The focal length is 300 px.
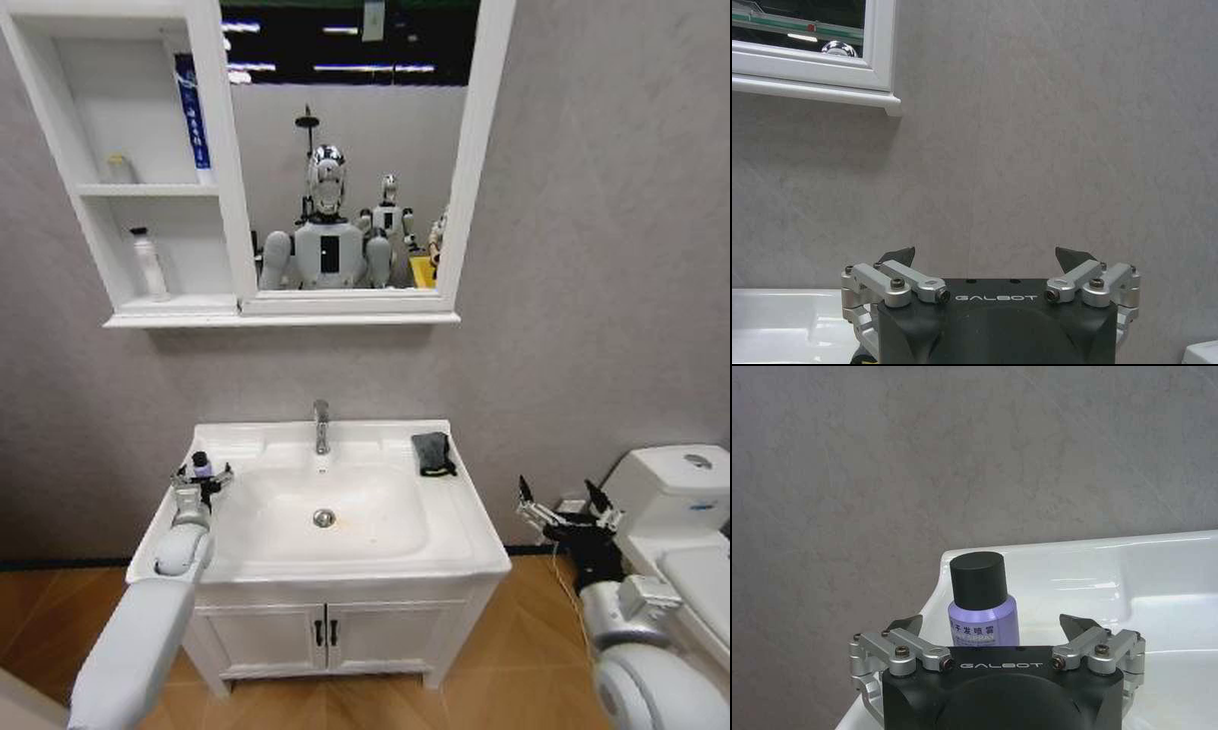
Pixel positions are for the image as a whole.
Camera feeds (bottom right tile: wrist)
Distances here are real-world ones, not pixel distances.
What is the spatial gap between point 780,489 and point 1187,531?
0.53m

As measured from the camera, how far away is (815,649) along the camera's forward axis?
0.51 m

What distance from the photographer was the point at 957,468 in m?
0.36

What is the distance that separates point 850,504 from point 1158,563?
0.39 meters

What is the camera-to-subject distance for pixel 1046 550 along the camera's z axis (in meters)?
0.36

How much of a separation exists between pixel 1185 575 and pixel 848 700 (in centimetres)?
56.5

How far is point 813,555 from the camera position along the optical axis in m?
0.44

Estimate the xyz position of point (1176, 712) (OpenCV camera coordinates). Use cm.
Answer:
(16.2, 13.0, 23.8)

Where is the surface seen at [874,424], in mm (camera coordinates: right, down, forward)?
(-126, -158, 366)

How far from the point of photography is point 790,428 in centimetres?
38.6

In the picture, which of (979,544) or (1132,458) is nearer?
(1132,458)

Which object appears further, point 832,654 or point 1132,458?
point 832,654

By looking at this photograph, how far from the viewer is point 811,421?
1.242 feet

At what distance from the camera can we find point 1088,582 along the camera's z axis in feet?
1.08

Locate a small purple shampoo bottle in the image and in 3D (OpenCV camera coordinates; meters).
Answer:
[982,611], at (0.004, 0.035, 0.173)

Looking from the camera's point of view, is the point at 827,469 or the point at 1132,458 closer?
the point at 1132,458

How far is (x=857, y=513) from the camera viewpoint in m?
0.41

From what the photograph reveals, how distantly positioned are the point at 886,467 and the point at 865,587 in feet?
0.60
